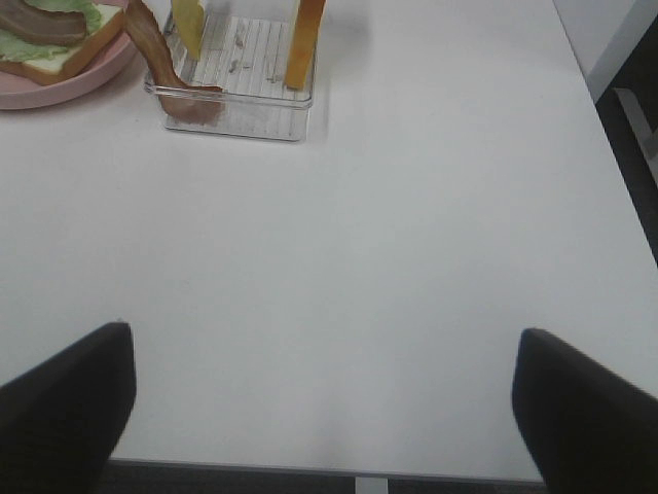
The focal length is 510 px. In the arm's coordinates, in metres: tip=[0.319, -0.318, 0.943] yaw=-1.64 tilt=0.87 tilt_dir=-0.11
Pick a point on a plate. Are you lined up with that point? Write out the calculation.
Plate: pixel (22, 93)
Spot straight below the gripper: (302, 454)
Gap right in the picture ≈ -0.227 m
Gap up in the picture ≈ 0.262 m
Picture right, in the arm's axes = (cos(yaw), sin(yaw)) = (cos(-1.64), sin(-1.64)) = (-0.069, -0.998)
Picture up, in the arm's axes = (-sin(yaw), cos(yaw)) = (0.998, -0.069)
Move = gap right · picture right + gap up · picture up = -0.227 · (-0.069, -0.998) + 0.262 · (0.998, -0.069) = (0.277, 0.208) m
Goal = tip + move = (0.319, -0.318) + (0.277, 0.208) = (0.596, -0.110) m
Length of the move = √(0.277² + 0.208²) = 0.346 m
Lined up (within 0.02 m)? 0.346 ≥ 0.02, so no
